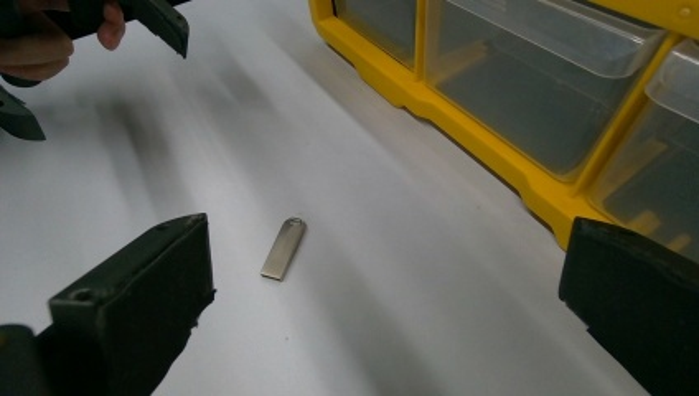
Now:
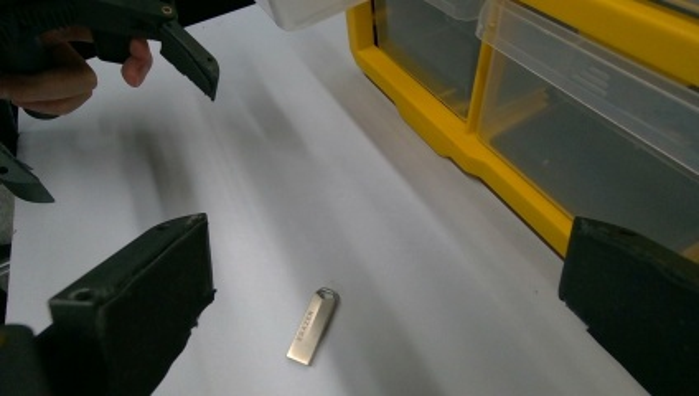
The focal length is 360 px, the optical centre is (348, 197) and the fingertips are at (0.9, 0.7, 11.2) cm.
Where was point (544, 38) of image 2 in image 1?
out of view
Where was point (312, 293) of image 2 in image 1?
[282, 223]
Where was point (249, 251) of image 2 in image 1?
[224, 195]
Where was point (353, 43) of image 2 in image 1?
[314, 15]
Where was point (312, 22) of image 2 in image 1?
out of view
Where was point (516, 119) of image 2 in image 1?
[459, 67]
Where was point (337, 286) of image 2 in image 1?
[304, 216]
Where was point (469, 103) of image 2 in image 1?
[415, 54]
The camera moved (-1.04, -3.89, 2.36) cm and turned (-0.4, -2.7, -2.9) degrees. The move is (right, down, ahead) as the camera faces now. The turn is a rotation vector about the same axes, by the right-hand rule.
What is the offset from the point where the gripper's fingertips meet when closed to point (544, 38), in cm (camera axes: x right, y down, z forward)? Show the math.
Same point in image 1: out of view, so can't triangulate
Estimated depth ~ 13.3 cm
Right of the camera = (x - centre x) * depth / focal length = (544 - 348) * 13.3 / 360 = 7.2 cm
Down from the camera = (y - centre y) * depth / focal length = (38 - 197) * 13.3 / 360 = -5.9 cm
From the fingertips = (right, down, depth) - fingertips = (7.2, -5.9, 13.3) - (0.9, 0.7, 11.2) = (6.3, -6.6, 2.1) cm
Would closing now pinch that exact spot? no
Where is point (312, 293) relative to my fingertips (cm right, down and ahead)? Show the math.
Same point in image 1: (282, 223)
Lens distortion: small
Corrected for the turn = (282, 223) rotated by (0.4, 2.7, 2.9) degrees = (298, 217)
Parallax in y = 217 - 293 = -76 px
Pixels from centre = 217 - 197 = 20 px
Depth = (focal length * move down - pixels from centre * move ahead) / parallax = (360 * (-3.89) - 20 * 2.36) / (-76) = (-1400.4 - 47.2) / (-76) = -1447.6 / (-76) = 19.0 cm
Right of the camera = (x - centre x) * depth / focal length = (312 - 348) * 19.0 / 360 = -1.9 cm
Down from the camera = (y - centre y) * depth / focal length = (293 - 197) * 19.0 / 360 = 5.1 cm
From the fingertips = (right, down, depth) - fingertips = (-1.9, 5.1, 19.0) - (0.9, 0.7, 11.2) = (-2.8, 4.4, 7.8) cm
Would closing now pinch that exact spot? no
